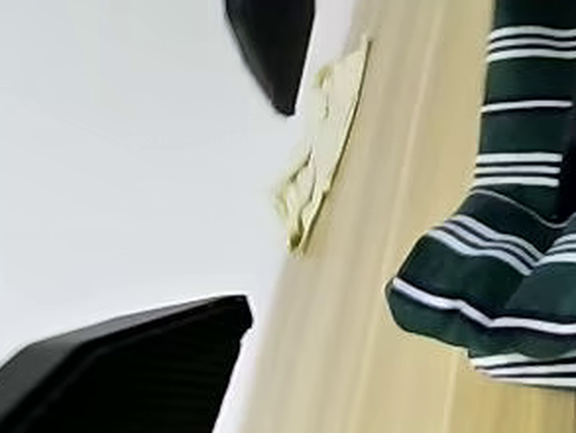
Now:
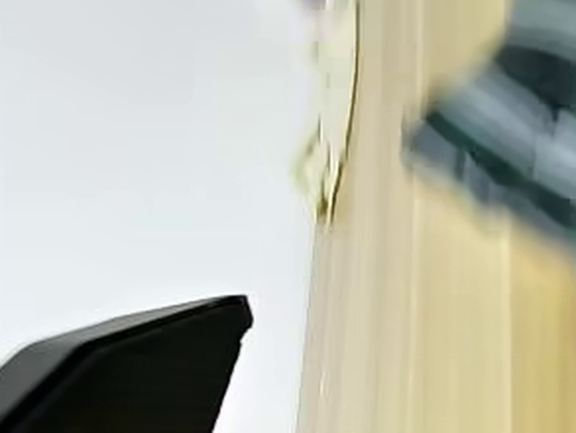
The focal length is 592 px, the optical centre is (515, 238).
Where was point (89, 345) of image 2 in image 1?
on the gripper
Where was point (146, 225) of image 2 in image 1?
[86, 256]
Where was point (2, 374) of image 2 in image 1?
on the gripper
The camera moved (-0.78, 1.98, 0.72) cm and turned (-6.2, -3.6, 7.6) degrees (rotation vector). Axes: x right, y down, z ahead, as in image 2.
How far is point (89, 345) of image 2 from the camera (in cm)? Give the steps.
Same point in image 1: it moves with the camera, so can't triangulate
Depth by eye ≈ 6.4 cm
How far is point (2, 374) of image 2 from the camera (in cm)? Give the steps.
Same point in image 1: it moves with the camera, so can't triangulate
Depth by eye ≈ 6.1 cm
